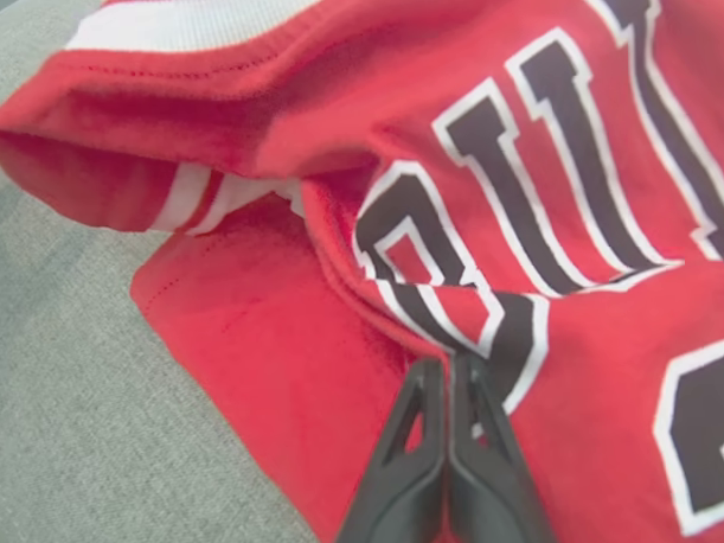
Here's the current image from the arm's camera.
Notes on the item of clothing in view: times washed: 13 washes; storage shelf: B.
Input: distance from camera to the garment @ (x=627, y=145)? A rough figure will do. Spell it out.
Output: Five inches.
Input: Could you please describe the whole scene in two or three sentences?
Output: A red jersey with black lettering outlined in white lies rumpled on a greyish, fabric-like surface. Some white stripes show near the upper left. A dark two-fingered gripper reaches in from the bottom edge, with its tips at a fold of the fabric.
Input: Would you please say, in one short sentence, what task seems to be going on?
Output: The gripper seems to be handling or folding a piece of clothing.
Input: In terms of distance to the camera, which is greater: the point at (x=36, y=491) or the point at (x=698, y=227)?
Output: The point at (x=36, y=491).
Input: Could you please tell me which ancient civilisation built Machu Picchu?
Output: Machu Picchu was built by the Inca.
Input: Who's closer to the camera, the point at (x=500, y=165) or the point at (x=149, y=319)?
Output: The point at (x=500, y=165).
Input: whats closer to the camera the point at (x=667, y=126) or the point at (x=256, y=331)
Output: The point at (x=667, y=126).
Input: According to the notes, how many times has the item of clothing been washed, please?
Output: 13 washes
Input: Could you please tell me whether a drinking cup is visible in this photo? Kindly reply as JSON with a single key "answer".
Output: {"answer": "no"}
